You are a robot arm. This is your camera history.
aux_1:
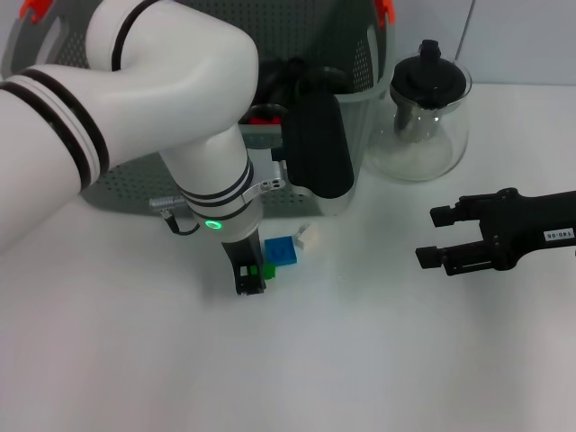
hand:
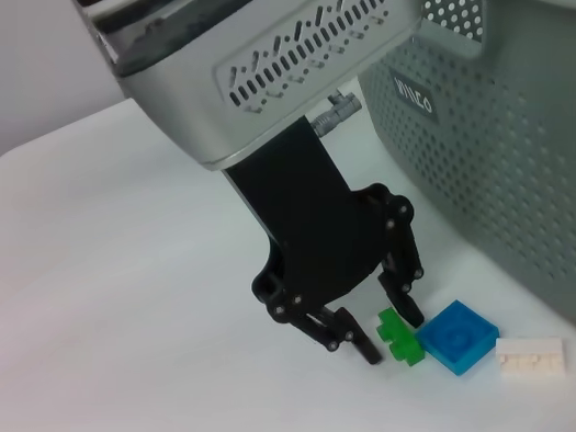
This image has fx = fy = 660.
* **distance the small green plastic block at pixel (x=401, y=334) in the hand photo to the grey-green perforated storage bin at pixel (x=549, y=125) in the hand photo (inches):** 6
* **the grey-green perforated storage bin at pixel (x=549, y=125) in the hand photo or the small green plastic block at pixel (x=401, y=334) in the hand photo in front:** grey-green perforated storage bin
